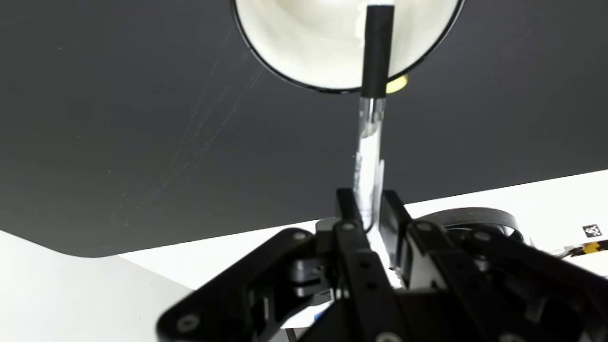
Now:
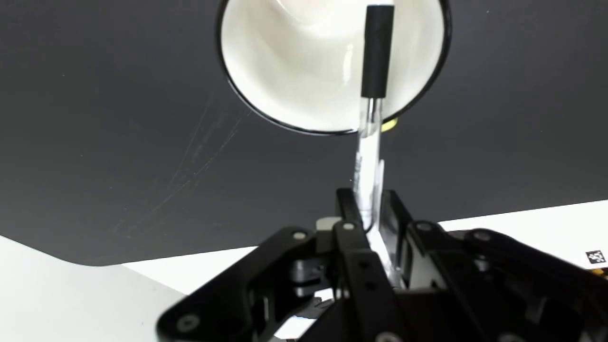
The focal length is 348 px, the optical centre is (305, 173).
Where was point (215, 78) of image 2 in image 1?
[217, 48]
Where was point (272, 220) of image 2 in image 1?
[274, 202]
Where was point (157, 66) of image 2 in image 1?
[158, 36]
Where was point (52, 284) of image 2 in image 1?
[49, 277]
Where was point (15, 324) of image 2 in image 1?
[13, 318]
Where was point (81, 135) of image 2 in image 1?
[78, 115]
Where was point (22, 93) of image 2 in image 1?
[15, 70]
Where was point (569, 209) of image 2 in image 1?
[569, 180]
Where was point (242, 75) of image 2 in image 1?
[254, 26]
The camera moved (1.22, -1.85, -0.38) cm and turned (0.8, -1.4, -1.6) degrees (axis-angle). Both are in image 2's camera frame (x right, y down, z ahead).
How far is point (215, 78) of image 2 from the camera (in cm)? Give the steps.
Same point in image 1: (217, 48)
Lens distortion: small
Without the rotation = (217, 48) rotated by (-0.8, 1.4, 1.6) degrees = (230, 52)
Parallax in y = 52 - 78 = -26 px
Pixels from centre = 52 - 173 = -121 px
Depth = (focal length * move down - pixels from centre * move ahead) / parallax = (348 * (-1.85) - (-121) * (-0.38)) / (-26) = (-643.8 - 45.98) / (-26) = -689.78 / (-26) = 26.5 cm
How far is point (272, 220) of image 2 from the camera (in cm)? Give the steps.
Same point in image 1: (274, 202)
Lens distortion: small
Without the rotation = (274, 202) rotated by (-0.8, 1.4, 1.6) degrees = (282, 206)
Parallax in y = 206 - 220 = -14 px
Pixels from centre = 206 - 173 = 33 px
Depth = (focal length * move down - pixels from centre * move ahead) / parallax = (348 * (-1.85) - 33 * (-0.38)) / (-14) = (-643.8 - (-12.54)) / (-14) = -631.26 / (-14) = 45.1 cm
